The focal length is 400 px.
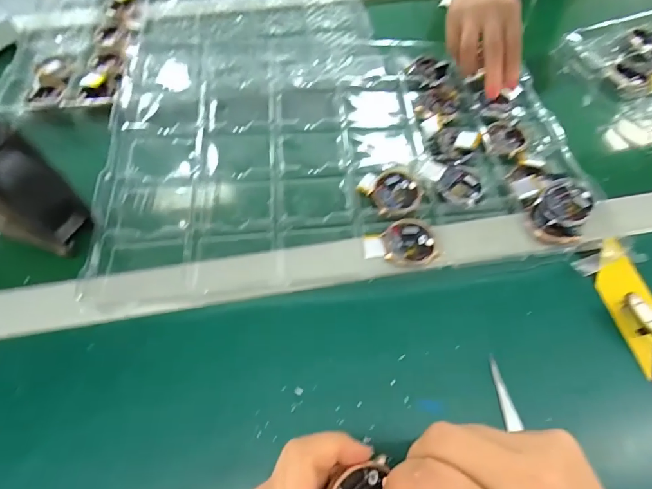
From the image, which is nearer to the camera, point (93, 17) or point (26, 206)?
point (26, 206)

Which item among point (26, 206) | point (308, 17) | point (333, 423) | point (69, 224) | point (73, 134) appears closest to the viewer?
point (333, 423)

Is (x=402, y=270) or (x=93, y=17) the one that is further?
(x=93, y=17)

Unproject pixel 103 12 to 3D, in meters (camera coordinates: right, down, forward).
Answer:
(-0.294, -0.310, 0.560)

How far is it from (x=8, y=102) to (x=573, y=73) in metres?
0.67

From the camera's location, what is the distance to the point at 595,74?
1.458ft

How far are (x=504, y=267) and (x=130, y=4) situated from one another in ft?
1.96

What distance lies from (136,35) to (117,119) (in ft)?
0.65

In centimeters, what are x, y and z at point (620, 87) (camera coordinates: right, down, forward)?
(33.9, -18.0, 43.4)

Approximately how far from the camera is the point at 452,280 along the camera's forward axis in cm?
31.9

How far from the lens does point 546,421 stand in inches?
10.44

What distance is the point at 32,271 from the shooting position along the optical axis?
473 millimetres

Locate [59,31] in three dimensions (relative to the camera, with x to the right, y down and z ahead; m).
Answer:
(-0.341, -0.274, 0.544)

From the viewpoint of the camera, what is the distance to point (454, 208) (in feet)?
1.18

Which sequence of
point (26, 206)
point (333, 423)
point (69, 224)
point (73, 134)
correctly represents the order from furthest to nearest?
point (73, 134), point (69, 224), point (26, 206), point (333, 423)

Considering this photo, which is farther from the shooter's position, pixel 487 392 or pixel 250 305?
pixel 250 305

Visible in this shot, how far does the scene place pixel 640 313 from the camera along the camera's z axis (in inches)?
10.88

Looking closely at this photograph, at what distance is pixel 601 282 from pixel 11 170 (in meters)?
0.46

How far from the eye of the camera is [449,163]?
1.272 feet

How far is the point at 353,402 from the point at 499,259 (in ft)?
0.55

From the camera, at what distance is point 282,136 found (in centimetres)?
41.2

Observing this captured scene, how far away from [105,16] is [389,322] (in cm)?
55.7

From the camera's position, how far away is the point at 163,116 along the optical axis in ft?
1.38
